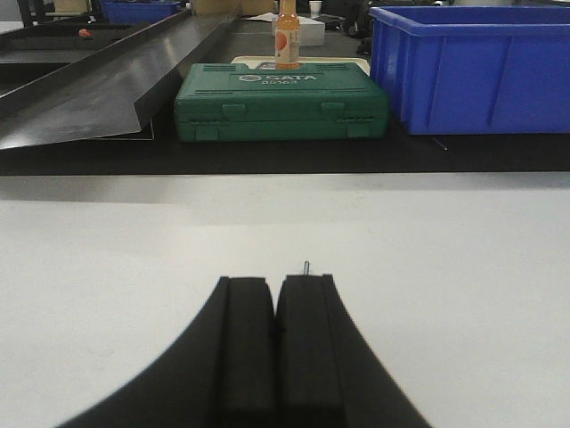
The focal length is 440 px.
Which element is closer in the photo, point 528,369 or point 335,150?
point 528,369

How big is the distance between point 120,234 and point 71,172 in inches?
8.69

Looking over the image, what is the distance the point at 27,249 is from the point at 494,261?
1.756ft

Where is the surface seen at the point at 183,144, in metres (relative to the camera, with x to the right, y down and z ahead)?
(-0.151, -0.082, 0.720)

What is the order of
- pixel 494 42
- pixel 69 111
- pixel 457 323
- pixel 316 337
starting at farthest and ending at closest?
pixel 69 111
pixel 494 42
pixel 457 323
pixel 316 337

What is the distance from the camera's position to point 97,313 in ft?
1.388

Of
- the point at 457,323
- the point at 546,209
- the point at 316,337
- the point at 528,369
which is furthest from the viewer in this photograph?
the point at 546,209

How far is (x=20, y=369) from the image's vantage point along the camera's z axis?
1.198 ft

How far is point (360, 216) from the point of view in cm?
58.4

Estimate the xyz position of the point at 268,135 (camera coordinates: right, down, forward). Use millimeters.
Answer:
(-11, -95, 718)

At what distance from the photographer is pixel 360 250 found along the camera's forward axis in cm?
51.5

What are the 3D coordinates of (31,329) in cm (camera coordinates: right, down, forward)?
(-22.3, 12.4, 40.5)

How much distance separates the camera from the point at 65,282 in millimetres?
465

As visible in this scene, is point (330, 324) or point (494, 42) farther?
point (494, 42)

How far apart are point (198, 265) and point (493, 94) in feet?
1.772

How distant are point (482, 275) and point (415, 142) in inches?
12.32

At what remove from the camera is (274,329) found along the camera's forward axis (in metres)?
0.093

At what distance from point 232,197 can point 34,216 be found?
0.264 m

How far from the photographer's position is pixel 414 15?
949 millimetres

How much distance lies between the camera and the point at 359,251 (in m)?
0.513

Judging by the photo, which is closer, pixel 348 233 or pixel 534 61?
pixel 348 233

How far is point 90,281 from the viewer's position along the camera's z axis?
1.531 feet

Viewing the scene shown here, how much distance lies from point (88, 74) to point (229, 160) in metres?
0.607
